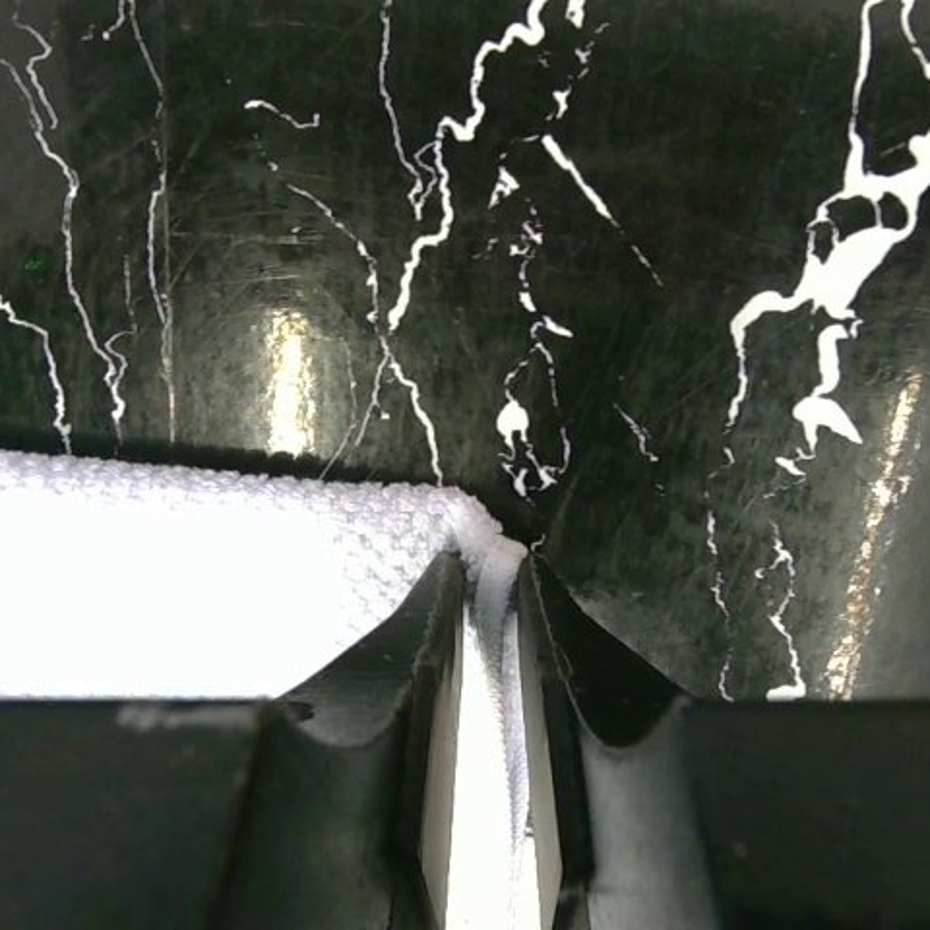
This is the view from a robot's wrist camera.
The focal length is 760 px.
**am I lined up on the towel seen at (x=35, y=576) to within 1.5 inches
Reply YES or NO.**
NO

